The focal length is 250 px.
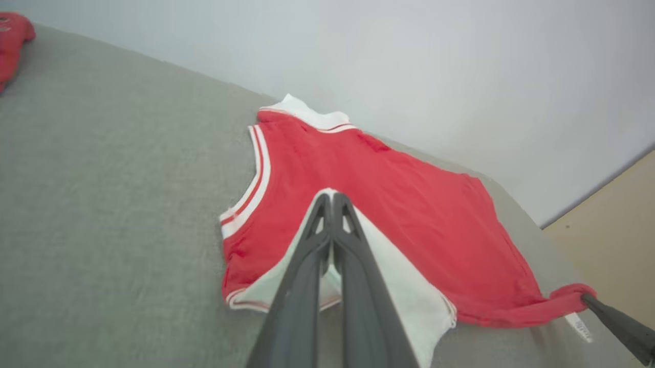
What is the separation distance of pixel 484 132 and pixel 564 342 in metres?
0.604

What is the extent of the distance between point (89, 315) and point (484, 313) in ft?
1.128

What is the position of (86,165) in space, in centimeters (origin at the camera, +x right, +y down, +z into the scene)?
(-18.4, -2.2, 18.1)

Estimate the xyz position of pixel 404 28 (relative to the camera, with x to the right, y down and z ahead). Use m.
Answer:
(0.167, -0.356, 0.517)

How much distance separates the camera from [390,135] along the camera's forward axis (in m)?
0.693

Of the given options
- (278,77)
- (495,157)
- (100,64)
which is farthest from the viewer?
(495,157)

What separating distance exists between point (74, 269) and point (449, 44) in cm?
71.6

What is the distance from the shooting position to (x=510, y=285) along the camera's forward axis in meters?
0.330

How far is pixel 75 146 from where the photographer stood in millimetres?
188

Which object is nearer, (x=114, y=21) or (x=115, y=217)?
(x=115, y=217)

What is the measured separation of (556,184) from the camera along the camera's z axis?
3.274 ft

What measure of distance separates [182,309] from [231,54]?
50.6cm

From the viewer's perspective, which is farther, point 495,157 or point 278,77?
point 495,157

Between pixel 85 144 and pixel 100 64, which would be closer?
pixel 85 144

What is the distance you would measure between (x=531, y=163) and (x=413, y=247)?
897 mm

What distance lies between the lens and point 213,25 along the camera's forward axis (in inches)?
18.01

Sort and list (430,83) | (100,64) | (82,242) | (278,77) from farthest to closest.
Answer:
(430,83)
(278,77)
(100,64)
(82,242)

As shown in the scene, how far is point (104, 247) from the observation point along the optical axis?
15.4 cm

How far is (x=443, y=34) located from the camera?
53.8cm

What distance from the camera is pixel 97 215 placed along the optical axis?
163mm

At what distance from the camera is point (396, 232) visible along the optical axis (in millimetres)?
291

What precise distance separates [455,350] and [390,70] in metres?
0.559

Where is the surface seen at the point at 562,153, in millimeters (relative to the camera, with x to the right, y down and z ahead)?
(875, -153, 874)
